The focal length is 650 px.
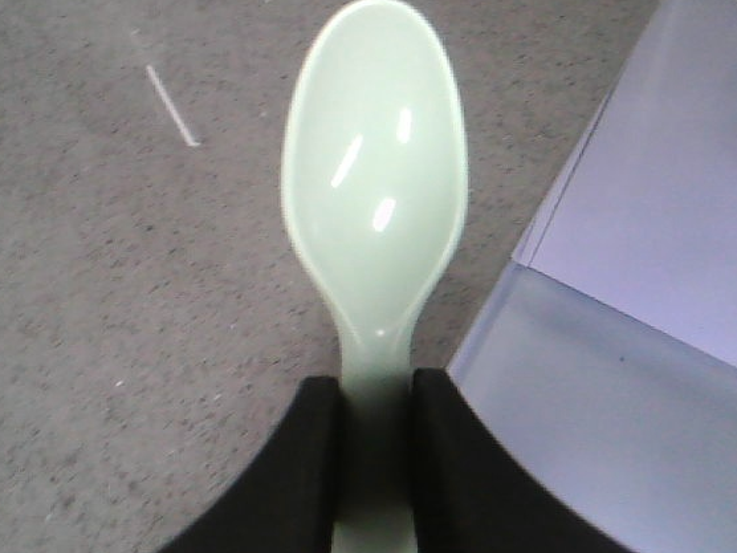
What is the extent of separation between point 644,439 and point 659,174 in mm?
581

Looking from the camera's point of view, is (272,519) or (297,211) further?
(297,211)

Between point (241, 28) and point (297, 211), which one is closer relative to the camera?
point (297, 211)

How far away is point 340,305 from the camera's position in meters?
0.135

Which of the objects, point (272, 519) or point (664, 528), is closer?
point (272, 519)

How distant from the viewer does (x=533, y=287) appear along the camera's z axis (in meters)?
1.290

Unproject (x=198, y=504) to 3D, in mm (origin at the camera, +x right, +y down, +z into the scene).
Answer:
(-98, 131, 384)

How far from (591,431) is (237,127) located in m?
0.953

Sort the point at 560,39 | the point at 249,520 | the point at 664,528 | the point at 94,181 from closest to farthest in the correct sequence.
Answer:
the point at 249,520, the point at 94,181, the point at 560,39, the point at 664,528

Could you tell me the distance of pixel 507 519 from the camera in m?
0.074

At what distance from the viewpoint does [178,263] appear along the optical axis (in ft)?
1.496

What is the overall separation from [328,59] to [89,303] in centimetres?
35.8

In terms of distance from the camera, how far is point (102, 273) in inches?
17.94

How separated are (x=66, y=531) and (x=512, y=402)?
0.955 m

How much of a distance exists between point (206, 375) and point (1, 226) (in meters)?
0.202

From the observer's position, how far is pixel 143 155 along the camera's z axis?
0.502 meters

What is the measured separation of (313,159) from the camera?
0.143m

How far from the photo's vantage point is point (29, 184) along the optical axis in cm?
49.6

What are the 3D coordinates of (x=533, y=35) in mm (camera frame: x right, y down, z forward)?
(135, -198, 530)

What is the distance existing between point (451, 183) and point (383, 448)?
0.062 m

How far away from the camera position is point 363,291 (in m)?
0.138

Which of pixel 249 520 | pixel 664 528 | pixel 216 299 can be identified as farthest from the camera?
pixel 664 528

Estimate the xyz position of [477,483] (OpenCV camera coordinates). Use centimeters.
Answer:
(1.4, 2.6, 8.2)
